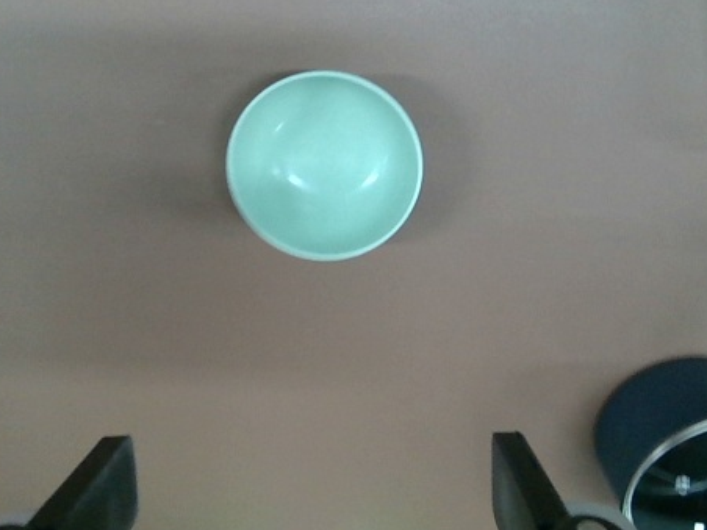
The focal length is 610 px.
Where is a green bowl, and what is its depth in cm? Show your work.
Pixel: (326, 147)
Opposite edges: (227, 165), (421, 165)
Size in pixels = 421 - 227 = 194 px
Actual size ~ 13.8 cm
Distance = focal length * actual size / size in pixels = 610 * 13.8 / 194 = 43.4 cm
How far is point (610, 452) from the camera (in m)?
0.524
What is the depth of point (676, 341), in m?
0.523
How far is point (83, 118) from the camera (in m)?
0.466
